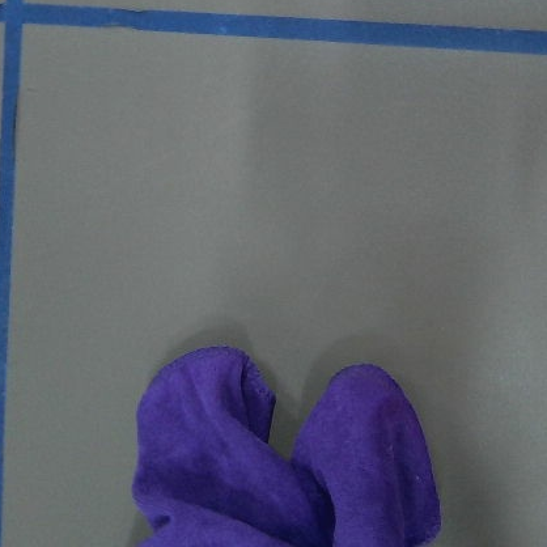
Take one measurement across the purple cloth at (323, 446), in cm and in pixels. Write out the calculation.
Real size: about 13.9 cm
Edges: (139, 446), (425, 446)
Size in pixels = 425 - 139 = 286 px
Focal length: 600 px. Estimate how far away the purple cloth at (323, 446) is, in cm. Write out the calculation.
Distance from the camera = focal length * real size / size in pixels = 600 * 13.9 / 286 = 29.2 cm
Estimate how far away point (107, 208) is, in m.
0.304
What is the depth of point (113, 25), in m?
0.295
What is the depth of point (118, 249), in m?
0.306
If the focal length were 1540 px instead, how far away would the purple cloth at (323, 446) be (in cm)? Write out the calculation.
Distance from the camera = focal length * real size / size in pixels = 1540 * 13.9 / 286 = 74.8 cm
